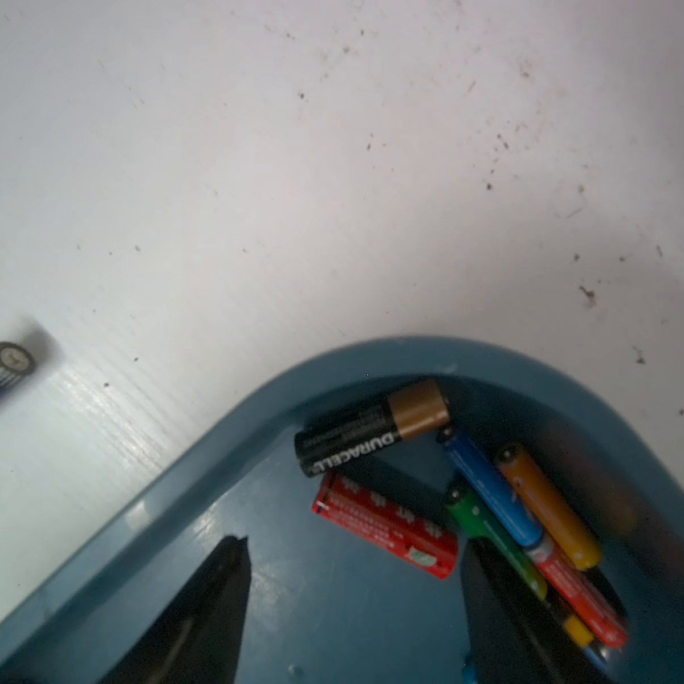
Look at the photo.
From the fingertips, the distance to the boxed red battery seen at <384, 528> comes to 29 mm.
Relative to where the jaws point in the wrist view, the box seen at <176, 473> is 40 mm up.
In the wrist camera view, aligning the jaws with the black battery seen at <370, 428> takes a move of 7 mm right and 13 mm up.
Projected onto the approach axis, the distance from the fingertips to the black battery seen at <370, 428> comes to 32 mm.
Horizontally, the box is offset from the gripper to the left.
